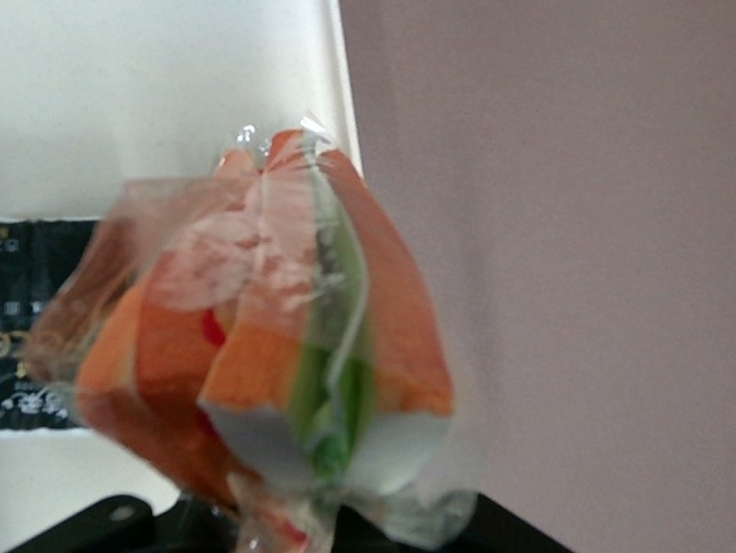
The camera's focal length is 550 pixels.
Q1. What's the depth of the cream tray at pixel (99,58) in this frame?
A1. 19.5 cm from the camera.

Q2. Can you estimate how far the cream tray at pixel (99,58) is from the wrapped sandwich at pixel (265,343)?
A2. About 15.7 cm.

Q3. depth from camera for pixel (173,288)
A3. 11.0 cm or so.

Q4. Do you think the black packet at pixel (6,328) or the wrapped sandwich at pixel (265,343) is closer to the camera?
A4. The wrapped sandwich, I think.

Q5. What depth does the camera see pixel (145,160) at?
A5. I'd say 19.9 cm.

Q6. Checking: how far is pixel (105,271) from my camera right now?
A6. Approximately 16.0 cm.

